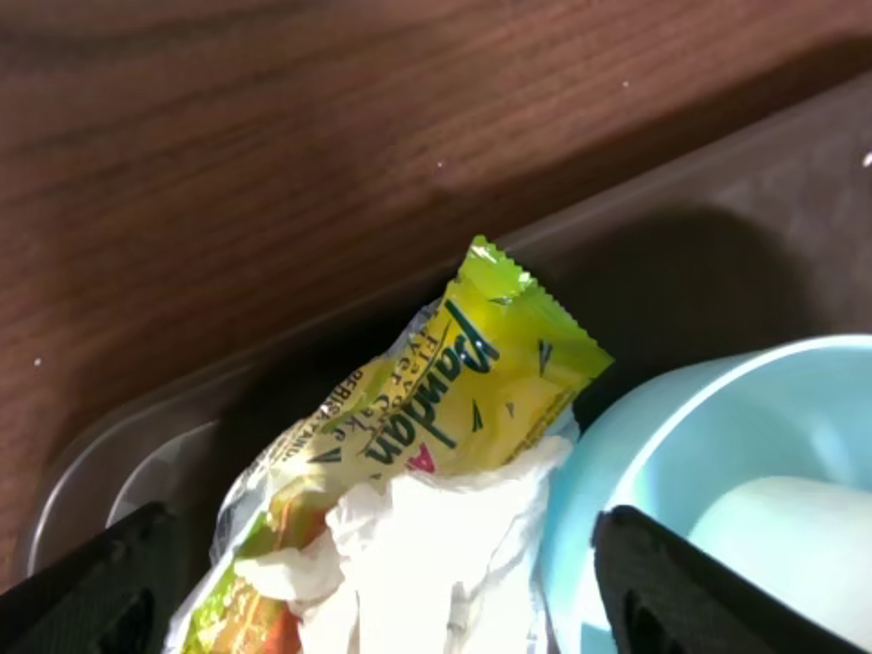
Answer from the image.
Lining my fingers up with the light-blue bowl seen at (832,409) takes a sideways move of twelve centimetres to the right.
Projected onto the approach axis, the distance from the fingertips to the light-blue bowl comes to six centimetres.
